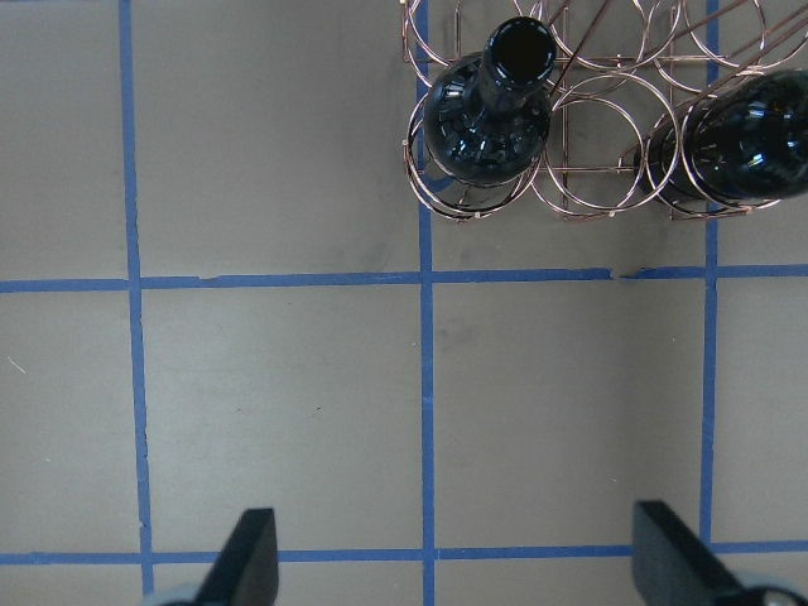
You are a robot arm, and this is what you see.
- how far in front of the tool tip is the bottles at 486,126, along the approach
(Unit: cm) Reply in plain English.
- Only counting the approach direction, the bottles at 486,126 is forward of the fingertip plane by 15.1 centimeters.
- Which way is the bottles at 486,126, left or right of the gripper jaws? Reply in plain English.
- Aligning the TCP with the bottles at 486,126 requires a shift to the right.
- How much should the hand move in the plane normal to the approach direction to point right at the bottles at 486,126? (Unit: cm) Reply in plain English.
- The in-plane displacement from the gripper axis to the bottles at 486,126 amounts to 2.8 centimeters right and 13.5 centimeters up.
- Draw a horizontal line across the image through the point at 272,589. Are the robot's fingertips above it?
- Yes.
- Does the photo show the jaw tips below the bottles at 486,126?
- Yes.
